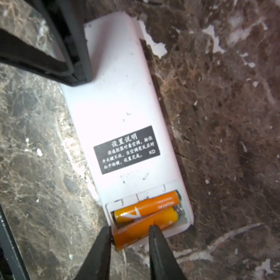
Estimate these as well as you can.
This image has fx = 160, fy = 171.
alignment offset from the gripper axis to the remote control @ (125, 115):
Left: 0 cm; up: 6 cm
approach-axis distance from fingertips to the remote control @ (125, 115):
3 cm
